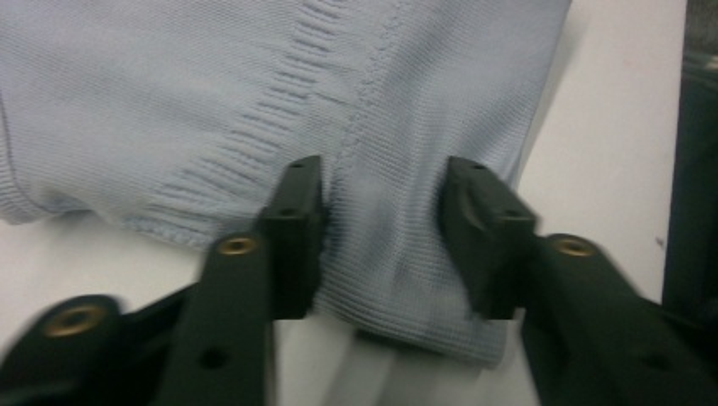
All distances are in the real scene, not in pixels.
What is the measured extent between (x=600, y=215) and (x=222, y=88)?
0.13m

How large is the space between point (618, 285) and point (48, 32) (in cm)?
20.7

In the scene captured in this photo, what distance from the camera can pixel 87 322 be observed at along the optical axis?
0.186 ft

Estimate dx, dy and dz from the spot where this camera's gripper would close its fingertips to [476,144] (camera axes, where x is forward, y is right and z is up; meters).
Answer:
(0.004, 0.027, 0.020)

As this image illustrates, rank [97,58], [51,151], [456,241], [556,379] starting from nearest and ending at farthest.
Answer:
[556,379], [456,241], [51,151], [97,58]

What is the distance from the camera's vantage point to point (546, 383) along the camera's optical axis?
0.07 meters

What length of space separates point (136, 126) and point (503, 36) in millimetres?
134

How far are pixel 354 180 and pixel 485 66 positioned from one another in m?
0.07

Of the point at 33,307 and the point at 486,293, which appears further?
the point at 33,307

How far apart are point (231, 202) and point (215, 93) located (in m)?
0.05

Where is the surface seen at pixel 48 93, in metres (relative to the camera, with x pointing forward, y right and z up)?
(0.134, -0.114, 0.040)

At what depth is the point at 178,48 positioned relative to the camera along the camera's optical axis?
0.463 feet

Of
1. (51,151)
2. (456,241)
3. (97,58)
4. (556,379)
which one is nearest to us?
(556,379)

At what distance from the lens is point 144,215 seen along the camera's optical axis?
107 millimetres

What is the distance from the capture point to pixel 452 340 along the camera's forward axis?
86 mm

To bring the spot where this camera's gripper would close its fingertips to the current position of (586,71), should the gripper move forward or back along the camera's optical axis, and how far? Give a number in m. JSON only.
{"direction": "forward", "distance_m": 0.031}

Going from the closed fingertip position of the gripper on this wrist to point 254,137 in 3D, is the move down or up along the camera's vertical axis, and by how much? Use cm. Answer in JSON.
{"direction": "up", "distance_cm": 2.3}

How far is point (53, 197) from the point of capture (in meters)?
0.11

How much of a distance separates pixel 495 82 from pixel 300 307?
3.84 inches

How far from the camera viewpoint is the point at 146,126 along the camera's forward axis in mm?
123

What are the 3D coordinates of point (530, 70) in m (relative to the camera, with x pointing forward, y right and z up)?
(0.128, 0.060, 0.047)

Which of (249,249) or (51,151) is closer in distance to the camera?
(249,249)

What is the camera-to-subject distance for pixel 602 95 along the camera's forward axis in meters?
0.14

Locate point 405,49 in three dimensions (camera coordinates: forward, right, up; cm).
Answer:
(12.2, 1.5, 5.1)

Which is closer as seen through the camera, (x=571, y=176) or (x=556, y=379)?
(x=556, y=379)

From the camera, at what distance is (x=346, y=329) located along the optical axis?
0.302 ft

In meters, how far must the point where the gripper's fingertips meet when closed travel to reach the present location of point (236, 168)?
0.05
